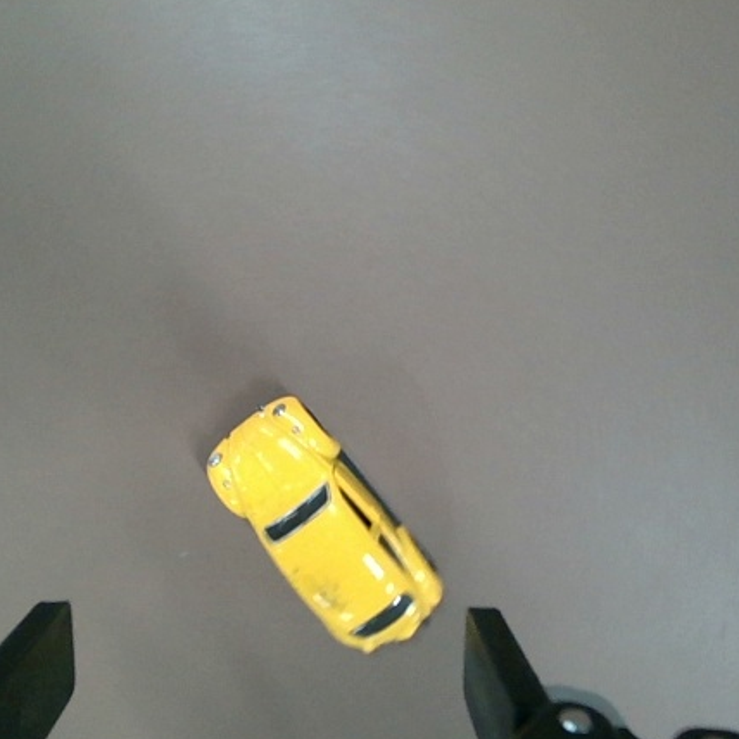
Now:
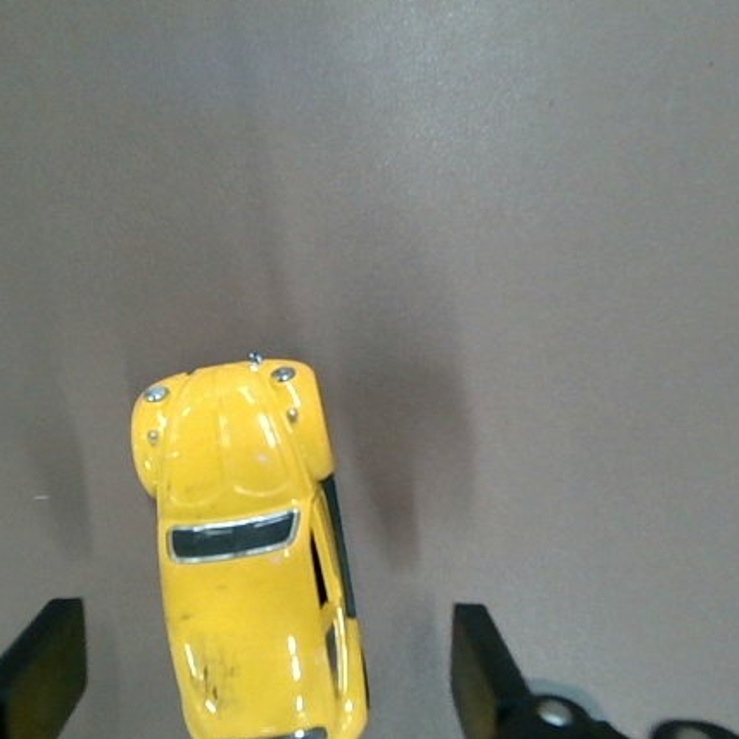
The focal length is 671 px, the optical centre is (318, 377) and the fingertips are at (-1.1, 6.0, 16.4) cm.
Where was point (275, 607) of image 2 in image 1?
[340, 540]
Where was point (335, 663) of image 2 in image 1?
[394, 554]
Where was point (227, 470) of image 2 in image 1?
[276, 481]
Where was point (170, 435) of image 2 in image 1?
[235, 479]
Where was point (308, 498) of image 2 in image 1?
[329, 471]
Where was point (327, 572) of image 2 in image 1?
[363, 507]
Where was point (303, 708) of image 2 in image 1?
[393, 589]
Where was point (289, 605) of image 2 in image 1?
[347, 535]
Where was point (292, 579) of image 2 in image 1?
[342, 520]
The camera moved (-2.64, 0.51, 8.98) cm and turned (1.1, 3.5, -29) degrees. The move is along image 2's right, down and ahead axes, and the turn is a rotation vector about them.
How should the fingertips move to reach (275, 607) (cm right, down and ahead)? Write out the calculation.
Same point in image 1: (340, 540)
Lens distortion: small
With the camera's turn undone = (340, 540) rotated by (-1.1, -3.5, 29) degrees = (215, 534)
Shift in y = 534 - 607 = -73 px
Pixels from centre = 534 - 377 = 157 px
Depth = (focal length × move down - pixels from centre × move ahead) / shift = (671 × 0.51 - 157 × 8.98) / (-73) = (342.21 - 1409.86) / (-73) = -1067.65 / (-73) = 14.6 cm
Right of the camera = (x - centre x) × depth / focal length = (275 - 318) × 14.6 / 671 = -0.9 cm
Down from the camera = (y - centre y) × depth / focal length = (607 - 377) × 14.6 / 671 = 5.0 cm
Offset = (right, down, depth) - fingertips = (-0.9, 5.0, 14.6) - (-1.1, 6.0, 16.4) = (0.2, -1.0, -1.8) cm
If I closed now, would that point be between the fingertips? maybe
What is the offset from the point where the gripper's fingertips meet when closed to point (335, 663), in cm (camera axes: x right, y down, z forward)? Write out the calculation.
Same point in image 1: (394, 554)
Lens distortion: small
With the camera's turn undone = (394, 554) rotated by (-1.1, -3.5, 29) degrees = (256, 572)
Shift in y = 572 - 663 = -91 px
Pixels from centre = 572 - 377 = 195 px
Depth = (focal length × move down - pixels from centre × move ahead) / shift = (671 × 0.51 - 195 × 8.98) / (-91) = (342.21 - 1751.1) / (-91) = -1408.89 / (-91) = 15.5 cm
Right of the camera = (x - centre x) × depth / focal length = (335 - 318) × 15.5 / 671 = 0.4 cm
Down from the camera = (y - centre y) × depth / focal length = (663 - 377) × 15.5 / 671 = 6.6 cm
Offset = (right, down, depth) - fingertips = (0.4, 6.6, 15.5) - (-1.1, 6.0, 16.4) = (1.5, 0.6, -0.9) cm
If I closed now, would that point be between the fingertips? yes
